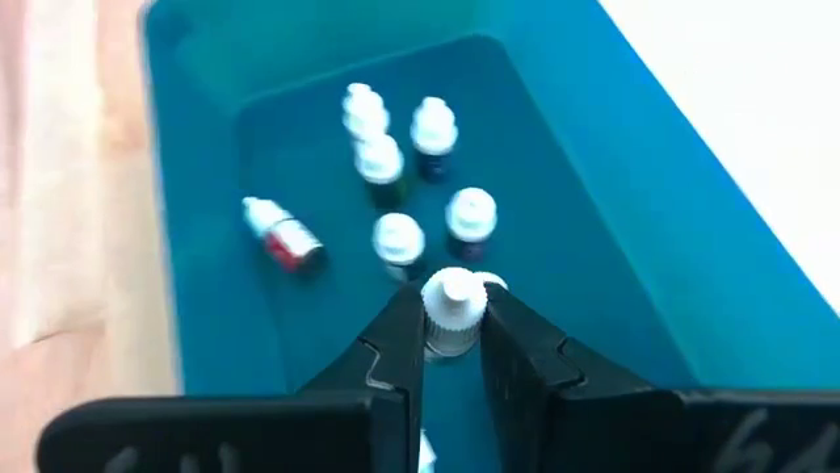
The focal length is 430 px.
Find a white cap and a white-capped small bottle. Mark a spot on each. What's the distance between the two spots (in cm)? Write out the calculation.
White cap: at (433, 126), depth: about 18.2 cm
White-capped small bottle: at (398, 231), depth: about 16.3 cm
Offset across the image: about 4.7 cm
Depth offset = 18.2 - 16.3 = 1.9 cm
Straight-line distance = sqrt(offset across the image^2 + depth offset^2) = sqrt(4.7^2 + 1.9^2) = 5.1 cm
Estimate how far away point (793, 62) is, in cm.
24.3
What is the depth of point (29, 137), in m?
0.24
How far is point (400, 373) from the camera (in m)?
0.06
